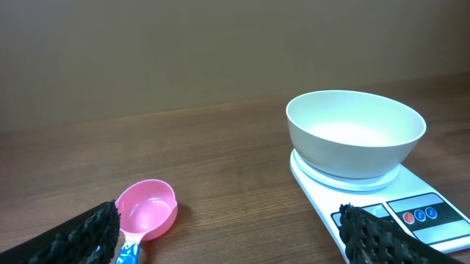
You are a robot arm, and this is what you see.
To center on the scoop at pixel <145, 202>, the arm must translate left.
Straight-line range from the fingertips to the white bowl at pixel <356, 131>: 0.343 meters.
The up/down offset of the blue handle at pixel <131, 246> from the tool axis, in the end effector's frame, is 0.145 meters down.
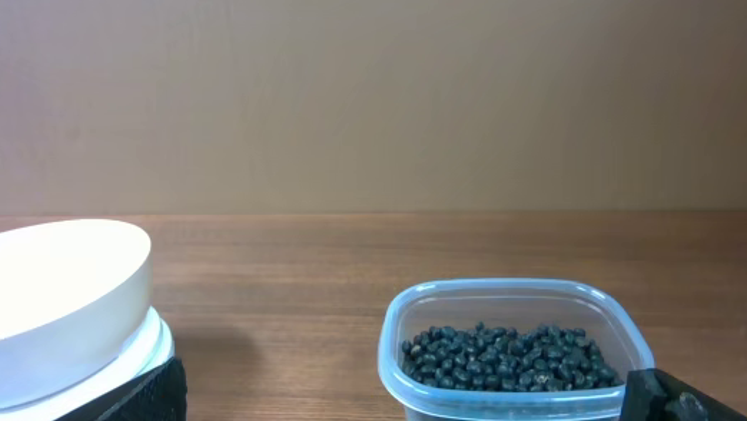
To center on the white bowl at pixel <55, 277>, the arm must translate left.
